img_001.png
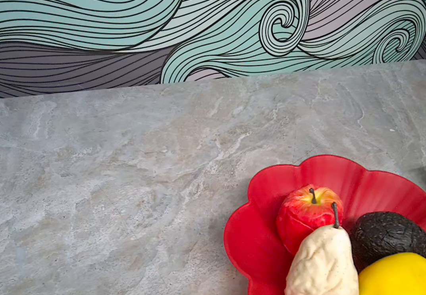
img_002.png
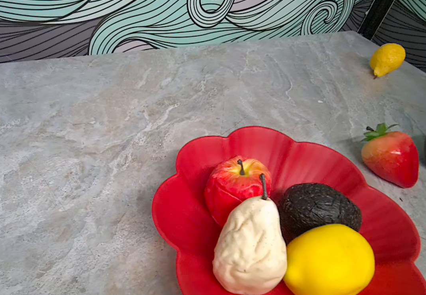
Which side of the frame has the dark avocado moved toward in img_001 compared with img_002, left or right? right
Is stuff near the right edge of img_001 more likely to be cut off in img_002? no
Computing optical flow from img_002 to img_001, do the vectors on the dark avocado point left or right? right
